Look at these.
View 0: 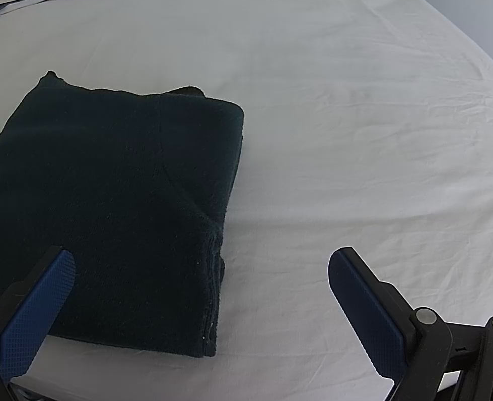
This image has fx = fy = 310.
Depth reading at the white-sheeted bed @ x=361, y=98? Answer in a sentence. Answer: The camera depth at the white-sheeted bed @ x=361, y=98 is 371mm.
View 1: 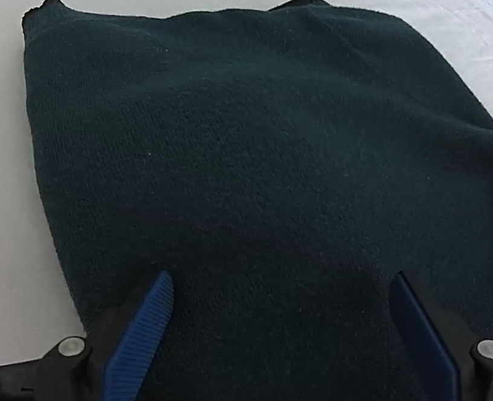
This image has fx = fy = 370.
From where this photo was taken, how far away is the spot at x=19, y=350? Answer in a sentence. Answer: The camera depth at the spot at x=19, y=350 is 136mm.
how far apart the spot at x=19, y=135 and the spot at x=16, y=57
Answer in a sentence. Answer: The spot at x=19, y=135 and the spot at x=16, y=57 sit about 84mm from each other.
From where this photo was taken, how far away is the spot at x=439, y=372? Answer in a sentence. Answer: The camera's distance to the spot at x=439, y=372 comes out to 74mm.
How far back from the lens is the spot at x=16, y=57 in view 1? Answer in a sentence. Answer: The spot at x=16, y=57 in view 1 has a depth from the camera of 226mm.
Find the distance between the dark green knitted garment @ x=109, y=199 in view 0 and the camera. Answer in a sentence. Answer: Along the camera's viewing axis, the dark green knitted garment @ x=109, y=199 in view 0 is 241mm out.
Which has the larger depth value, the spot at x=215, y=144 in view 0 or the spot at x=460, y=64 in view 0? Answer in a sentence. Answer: Seen from the camera, of the spot at x=215, y=144 in view 0 and the spot at x=460, y=64 in view 0 the further one is the spot at x=460, y=64 in view 0.
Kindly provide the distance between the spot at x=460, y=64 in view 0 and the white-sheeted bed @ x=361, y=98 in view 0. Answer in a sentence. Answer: Taking depth into account, the spot at x=460, y=64 in view 0 and the white-sheeted bed @ x=361, y=98 in view 0 are 333mm apart.
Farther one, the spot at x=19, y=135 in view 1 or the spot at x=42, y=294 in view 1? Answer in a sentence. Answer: Of the spot at x=19, y=135 in view 1 and the spot at x=42, y=294 in view 1, the one farther from the camera is the spot at x=19, y=135 in view 1.
